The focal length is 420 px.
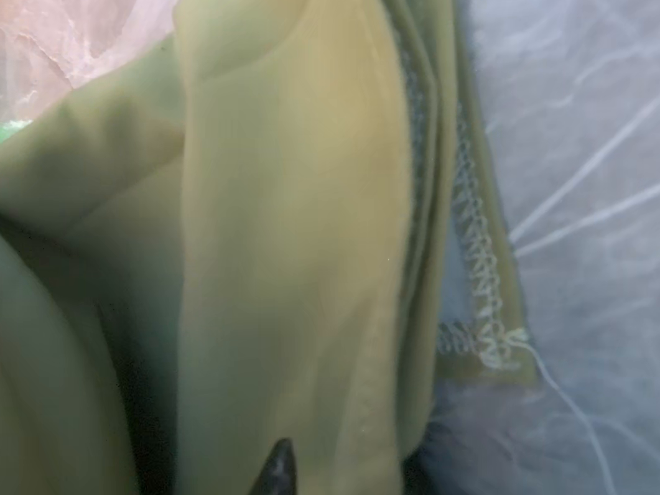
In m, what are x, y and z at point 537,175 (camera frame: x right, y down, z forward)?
(0.037, -0.012, 0.073)

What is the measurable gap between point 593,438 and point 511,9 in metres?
0.072

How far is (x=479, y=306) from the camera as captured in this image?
8.3 centimetres

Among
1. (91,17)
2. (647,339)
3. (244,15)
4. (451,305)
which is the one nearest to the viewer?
(647,339)

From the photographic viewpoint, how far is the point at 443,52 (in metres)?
0.080

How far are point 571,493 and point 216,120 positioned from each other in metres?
0.114

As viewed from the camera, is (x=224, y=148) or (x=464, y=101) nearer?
(x=464, y=101)

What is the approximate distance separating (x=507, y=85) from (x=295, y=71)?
1.99 inches

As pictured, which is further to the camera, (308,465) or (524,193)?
(308,465)

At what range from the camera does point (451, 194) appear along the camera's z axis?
0.276ft

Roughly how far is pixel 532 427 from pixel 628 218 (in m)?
0.039

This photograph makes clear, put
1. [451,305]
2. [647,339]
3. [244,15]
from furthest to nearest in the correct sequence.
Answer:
[244,15], [451,305], [647,339]

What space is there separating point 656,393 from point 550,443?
0.066 ft

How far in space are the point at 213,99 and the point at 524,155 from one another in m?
0.085

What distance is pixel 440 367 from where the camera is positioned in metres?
0.091

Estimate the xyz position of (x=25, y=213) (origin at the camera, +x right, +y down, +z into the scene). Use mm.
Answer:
(-119, -13, 168)

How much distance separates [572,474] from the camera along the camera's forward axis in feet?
0.246

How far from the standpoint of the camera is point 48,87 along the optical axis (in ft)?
0.886

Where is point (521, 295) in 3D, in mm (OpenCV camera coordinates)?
(36, 8, 78)

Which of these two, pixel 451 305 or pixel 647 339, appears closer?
pixel 647 339

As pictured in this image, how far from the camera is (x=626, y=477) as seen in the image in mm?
69

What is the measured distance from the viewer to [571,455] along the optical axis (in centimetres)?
7.4

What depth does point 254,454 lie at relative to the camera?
0.124 m
